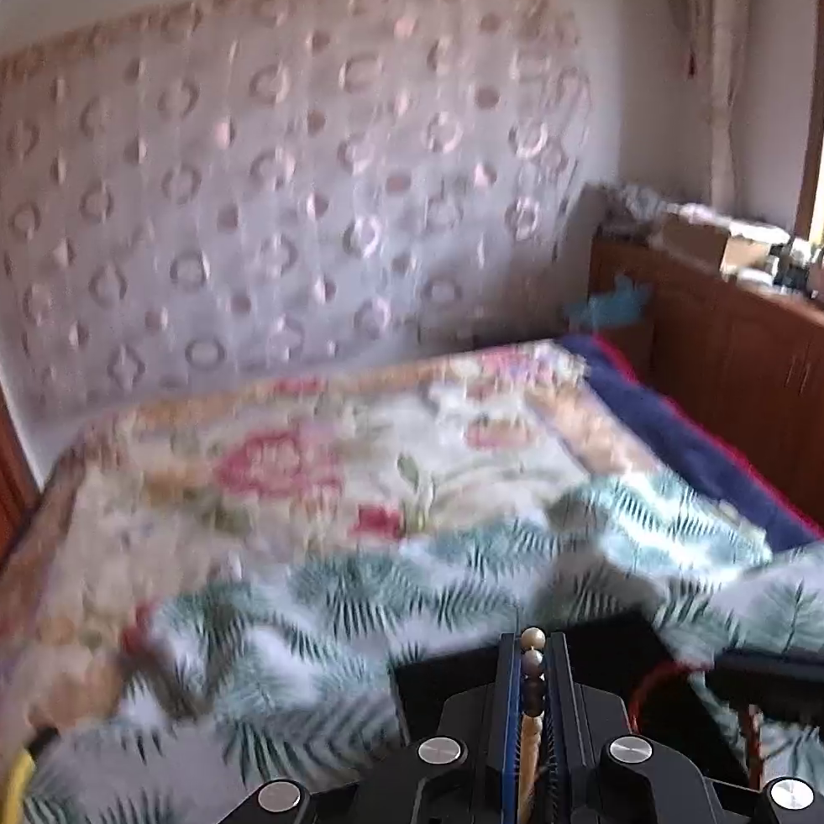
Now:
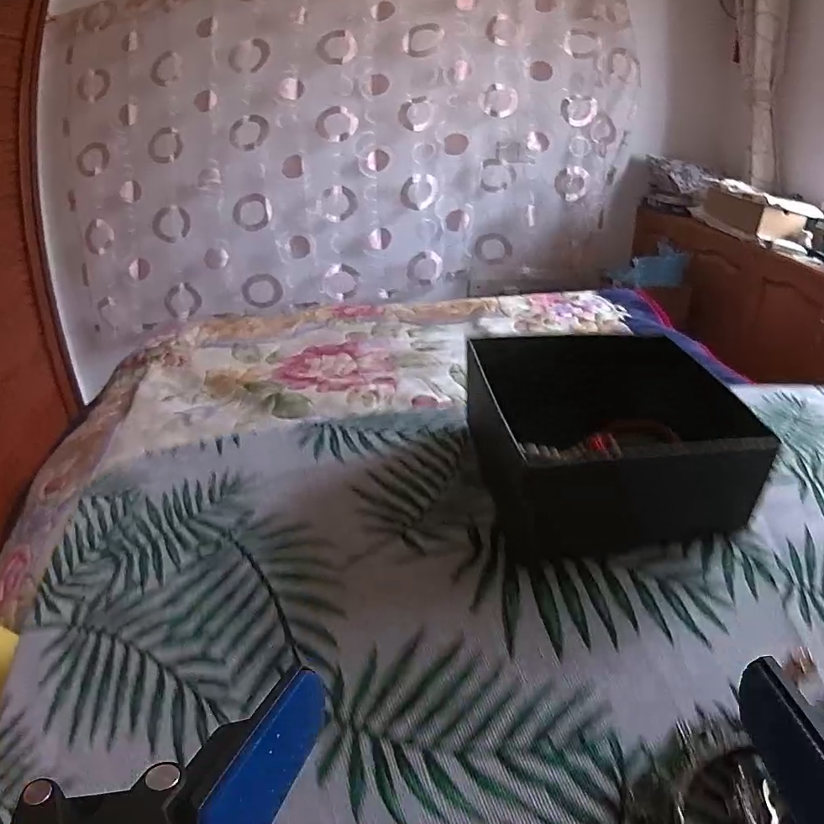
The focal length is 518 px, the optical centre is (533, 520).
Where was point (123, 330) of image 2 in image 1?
[67, 400]
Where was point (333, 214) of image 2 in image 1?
[274, 267]
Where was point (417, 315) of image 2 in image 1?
[362, 388]
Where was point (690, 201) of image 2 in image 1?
[648, 230]
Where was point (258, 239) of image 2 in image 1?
[197, 299]
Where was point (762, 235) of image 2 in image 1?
[725, 267]
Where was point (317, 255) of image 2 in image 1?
[260, 313]
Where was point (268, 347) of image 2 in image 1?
[208, 436]
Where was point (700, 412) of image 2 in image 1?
[683, 729]
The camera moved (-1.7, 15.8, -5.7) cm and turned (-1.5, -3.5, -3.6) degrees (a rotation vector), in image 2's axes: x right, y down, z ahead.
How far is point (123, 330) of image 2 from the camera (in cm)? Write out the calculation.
Same point in image 1: (67, 400)
Lens distortion: too large to triangulate
Depth ≈ 146.3 cm
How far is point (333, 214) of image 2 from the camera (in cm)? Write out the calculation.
Same point in image 1: (274, 267)
Lens distortion: too large to triangulate
Depth ≈ 158.7 cm
